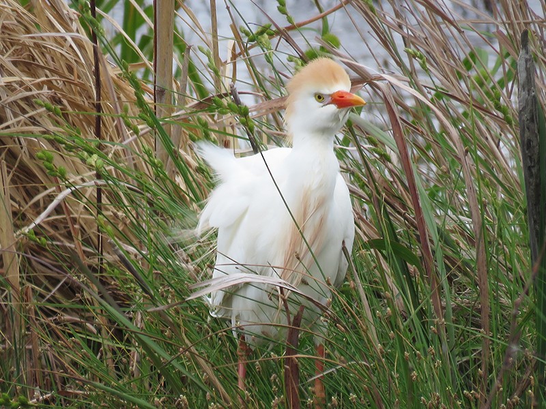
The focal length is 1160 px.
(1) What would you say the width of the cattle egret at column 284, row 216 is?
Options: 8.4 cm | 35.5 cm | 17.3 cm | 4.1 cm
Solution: 17.3 cm
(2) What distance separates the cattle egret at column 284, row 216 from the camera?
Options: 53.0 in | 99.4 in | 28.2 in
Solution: 53.0 in
